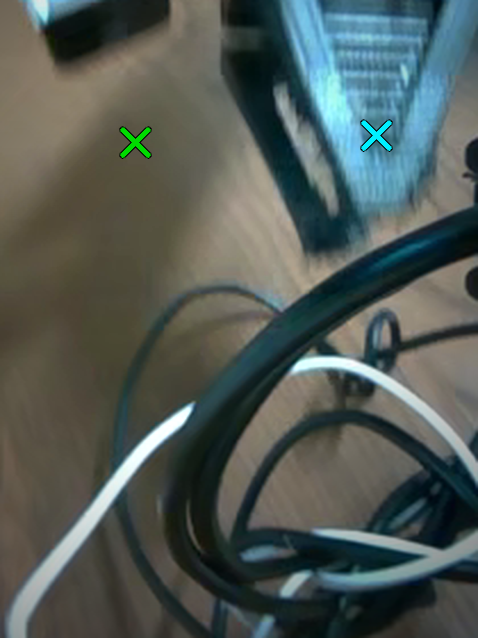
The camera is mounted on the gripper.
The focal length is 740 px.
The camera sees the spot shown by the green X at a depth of eighteen inches.
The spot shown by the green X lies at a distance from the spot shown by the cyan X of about twelve inches.
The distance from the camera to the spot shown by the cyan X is seven inches.
